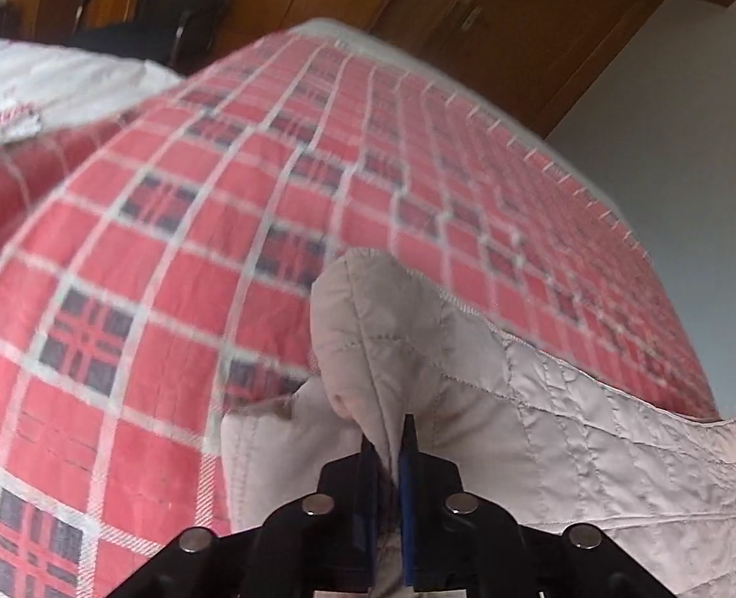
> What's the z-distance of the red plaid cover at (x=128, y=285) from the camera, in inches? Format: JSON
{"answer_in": 7.0}
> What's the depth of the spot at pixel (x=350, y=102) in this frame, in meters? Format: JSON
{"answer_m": 0.445}
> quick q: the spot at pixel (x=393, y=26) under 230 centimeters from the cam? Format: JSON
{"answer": true}
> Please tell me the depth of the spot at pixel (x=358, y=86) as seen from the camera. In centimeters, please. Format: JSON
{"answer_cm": 50.1}
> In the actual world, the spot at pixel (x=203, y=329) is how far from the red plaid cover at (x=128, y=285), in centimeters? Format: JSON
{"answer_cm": 4.9}
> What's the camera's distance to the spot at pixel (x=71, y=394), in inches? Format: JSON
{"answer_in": 5.3}
